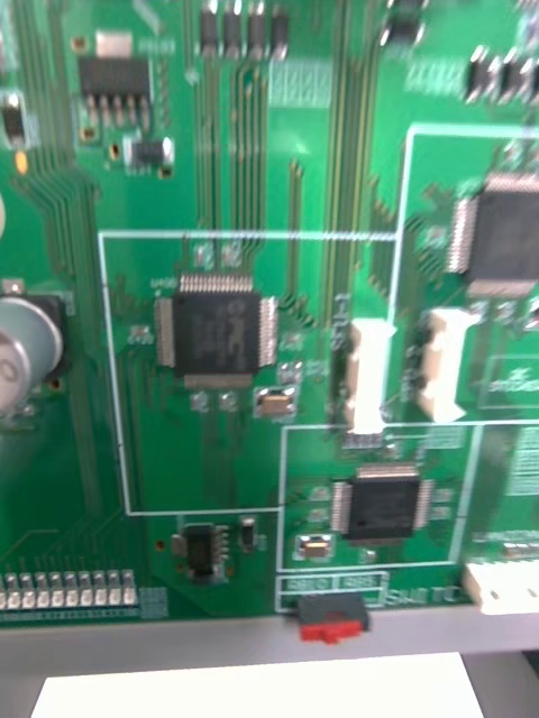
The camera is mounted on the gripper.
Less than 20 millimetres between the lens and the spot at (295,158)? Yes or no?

no

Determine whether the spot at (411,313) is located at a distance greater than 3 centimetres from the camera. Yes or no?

yes

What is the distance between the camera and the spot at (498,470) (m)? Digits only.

0.060

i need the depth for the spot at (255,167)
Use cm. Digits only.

4.5

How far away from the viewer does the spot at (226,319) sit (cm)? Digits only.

5.0

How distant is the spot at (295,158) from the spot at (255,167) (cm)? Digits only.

0.4

